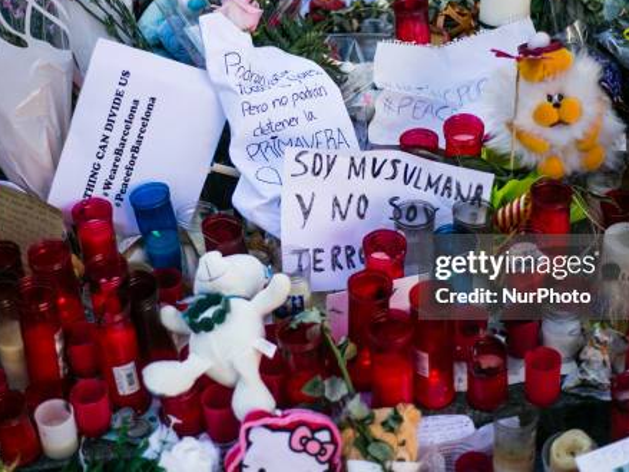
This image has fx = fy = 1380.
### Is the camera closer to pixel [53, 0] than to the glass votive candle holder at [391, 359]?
no

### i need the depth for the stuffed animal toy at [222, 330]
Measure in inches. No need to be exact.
I'd say 62 inches.

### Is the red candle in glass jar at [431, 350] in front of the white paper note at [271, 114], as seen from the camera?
yes

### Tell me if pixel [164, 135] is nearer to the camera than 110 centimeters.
no

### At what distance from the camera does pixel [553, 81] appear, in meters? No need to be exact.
It's about 1.73 meters away.

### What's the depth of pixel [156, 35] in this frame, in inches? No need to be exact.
Maybe 82 inches.

